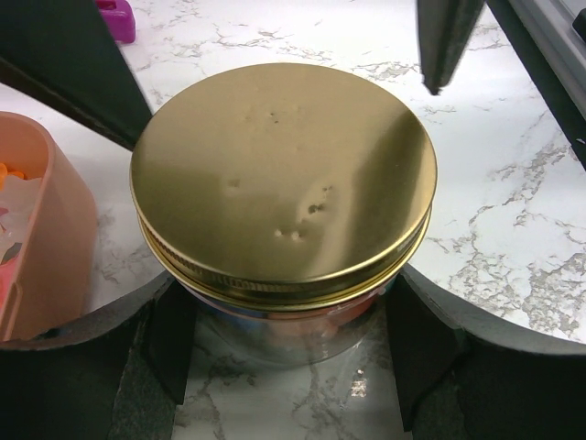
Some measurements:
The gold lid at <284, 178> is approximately 7.6cm in width.
